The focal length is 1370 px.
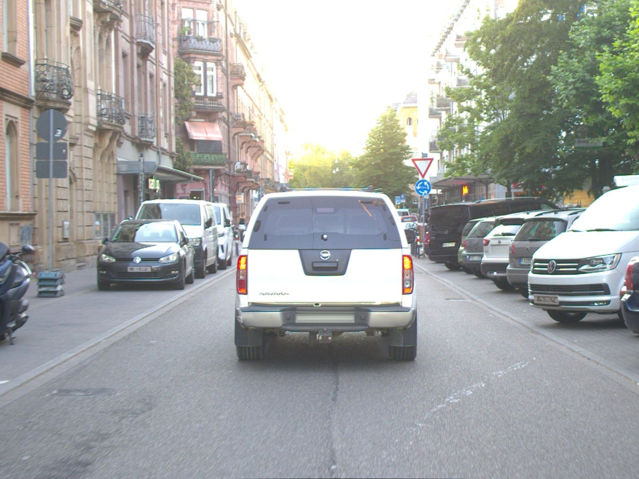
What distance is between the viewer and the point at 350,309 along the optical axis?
42.6 ft

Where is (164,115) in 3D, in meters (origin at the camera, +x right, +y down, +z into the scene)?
(-6.24, -4.97, 55.24)

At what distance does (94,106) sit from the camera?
38.9 metres

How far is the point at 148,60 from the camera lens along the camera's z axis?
48.9 m

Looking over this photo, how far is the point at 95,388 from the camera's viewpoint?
12.0 metres

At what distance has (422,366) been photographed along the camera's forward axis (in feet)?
44.9

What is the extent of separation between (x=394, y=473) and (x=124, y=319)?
11.9 m

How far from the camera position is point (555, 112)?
47.0 metres

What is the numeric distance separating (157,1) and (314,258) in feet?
134

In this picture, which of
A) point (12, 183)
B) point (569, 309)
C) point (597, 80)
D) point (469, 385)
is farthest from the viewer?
point (597, 80)

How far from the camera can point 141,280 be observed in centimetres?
2761

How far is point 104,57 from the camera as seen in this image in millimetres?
39954

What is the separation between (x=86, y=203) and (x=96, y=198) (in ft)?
1.30

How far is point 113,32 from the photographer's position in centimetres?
4261

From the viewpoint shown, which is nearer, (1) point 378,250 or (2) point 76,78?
(1) point 378,250

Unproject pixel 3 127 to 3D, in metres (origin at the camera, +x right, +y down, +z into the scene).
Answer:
(-6.55, -2.30, 28.49)

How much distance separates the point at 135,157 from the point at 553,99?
14478 millimetres

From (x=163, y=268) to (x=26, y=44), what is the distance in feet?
23.0

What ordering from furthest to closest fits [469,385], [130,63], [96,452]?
1. [130,63]
2. [469,385]
3. [96,452]

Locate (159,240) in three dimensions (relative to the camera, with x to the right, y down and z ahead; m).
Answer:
(-3.31, 0.03, 28.36)

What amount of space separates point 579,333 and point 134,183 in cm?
2930

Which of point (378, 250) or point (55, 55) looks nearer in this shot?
point (378, 250)

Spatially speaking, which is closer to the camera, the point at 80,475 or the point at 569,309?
the point at 80,475
